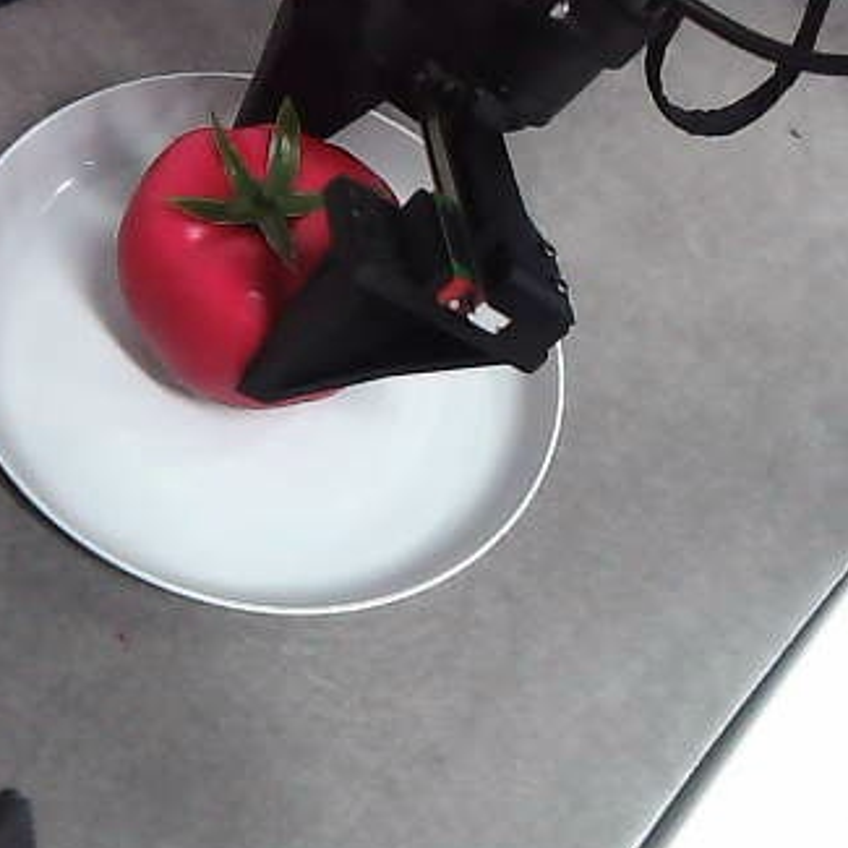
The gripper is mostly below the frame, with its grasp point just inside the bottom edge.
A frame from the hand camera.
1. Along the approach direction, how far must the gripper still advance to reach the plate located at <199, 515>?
21.8 cm
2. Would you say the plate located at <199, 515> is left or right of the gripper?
left
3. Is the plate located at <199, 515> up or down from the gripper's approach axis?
down
